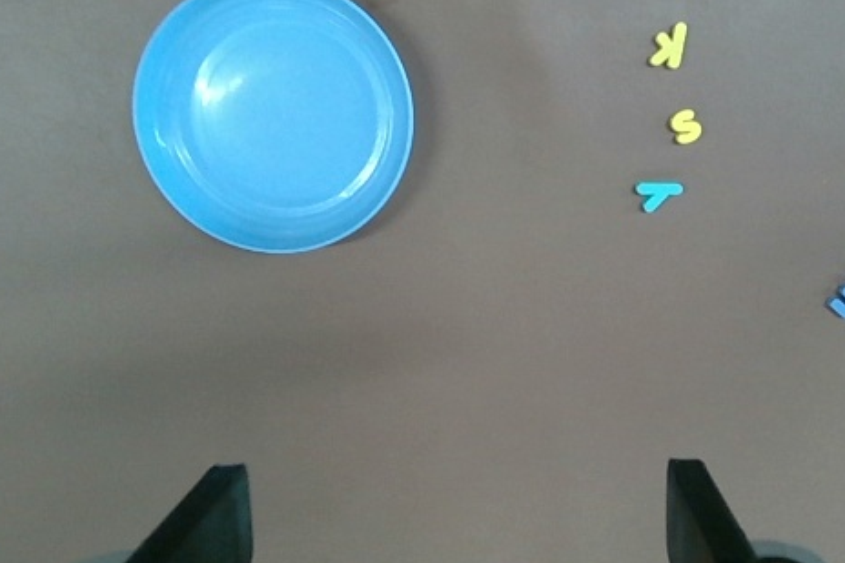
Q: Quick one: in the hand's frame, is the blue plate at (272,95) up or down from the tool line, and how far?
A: It's 113 millimeters up.
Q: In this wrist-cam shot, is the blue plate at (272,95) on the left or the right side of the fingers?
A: Left, I think.
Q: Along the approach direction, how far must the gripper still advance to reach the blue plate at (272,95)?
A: Estimated 363 millimeters.
